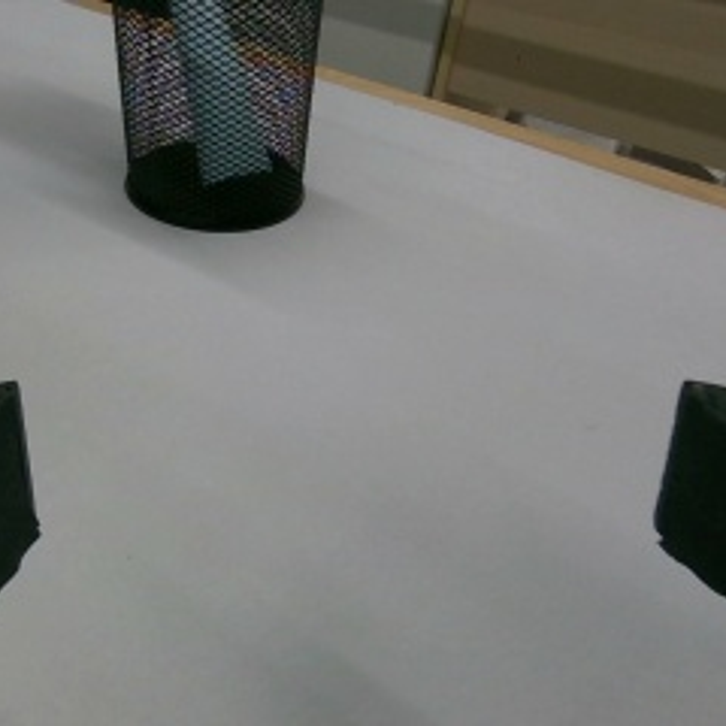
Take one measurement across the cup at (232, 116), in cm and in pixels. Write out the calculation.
Real size ≈ 7.7 cm
Edge pixels: (122, 116), (310, 116)
Apparent size = 310 - 122 = 188 px
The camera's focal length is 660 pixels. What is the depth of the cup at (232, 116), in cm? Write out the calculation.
Depth = focal length * real size / apparent size = 660 * 7.7 / 188 = 27.0 cm
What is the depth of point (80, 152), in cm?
33.2
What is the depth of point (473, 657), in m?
0.148
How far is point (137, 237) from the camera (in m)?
0.274
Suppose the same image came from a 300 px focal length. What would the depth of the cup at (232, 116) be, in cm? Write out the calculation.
Depth = focal length * real size / apparent size = 300 * 7.7 / 188 = 12.3 cm
